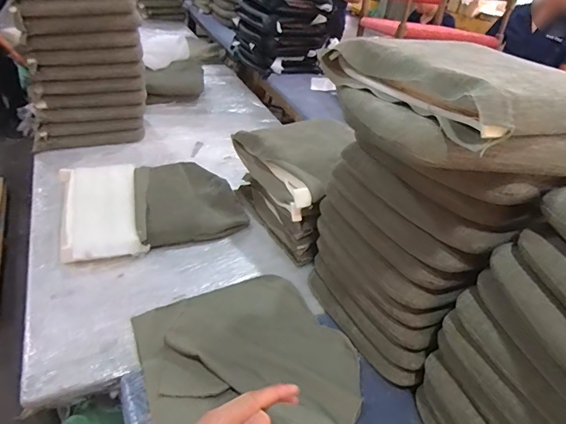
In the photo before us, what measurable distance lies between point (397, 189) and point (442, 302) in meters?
0.268

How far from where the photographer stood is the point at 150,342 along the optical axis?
3.156ft

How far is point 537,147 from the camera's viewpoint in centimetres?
57.7

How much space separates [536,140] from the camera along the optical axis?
1.883 feet

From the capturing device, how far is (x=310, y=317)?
1092 mm

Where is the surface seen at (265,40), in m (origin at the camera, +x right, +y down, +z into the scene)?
(-0.103, -0.990, 2.232)

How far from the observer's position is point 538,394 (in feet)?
2.078

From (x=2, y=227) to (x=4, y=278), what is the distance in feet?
1.434

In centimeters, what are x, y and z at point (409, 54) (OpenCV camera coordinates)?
(22.6, -28.2, 69.2)

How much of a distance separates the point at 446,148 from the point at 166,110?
1.917 m

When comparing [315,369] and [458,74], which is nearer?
[458,74]

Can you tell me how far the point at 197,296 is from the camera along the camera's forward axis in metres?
1.121

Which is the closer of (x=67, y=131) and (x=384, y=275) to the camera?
(x=384, y=275)

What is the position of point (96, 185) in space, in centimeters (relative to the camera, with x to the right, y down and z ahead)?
(-66.9, -9.4, 138.6)

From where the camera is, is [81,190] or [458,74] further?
[81,190]

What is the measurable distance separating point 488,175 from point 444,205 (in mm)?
121

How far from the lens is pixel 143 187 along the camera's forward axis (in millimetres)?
1379

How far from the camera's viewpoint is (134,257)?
1.201 metres

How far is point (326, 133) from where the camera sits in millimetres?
1385

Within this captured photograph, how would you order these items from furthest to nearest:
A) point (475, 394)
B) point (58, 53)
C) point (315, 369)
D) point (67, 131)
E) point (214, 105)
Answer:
point (214, 105), point (67, 131), point (58, 53), point (315, 369), point (475, 394)

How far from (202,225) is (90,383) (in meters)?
0.582

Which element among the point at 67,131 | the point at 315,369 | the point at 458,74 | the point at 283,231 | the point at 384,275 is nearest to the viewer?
the point at 458,74

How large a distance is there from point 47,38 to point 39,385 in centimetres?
124.1
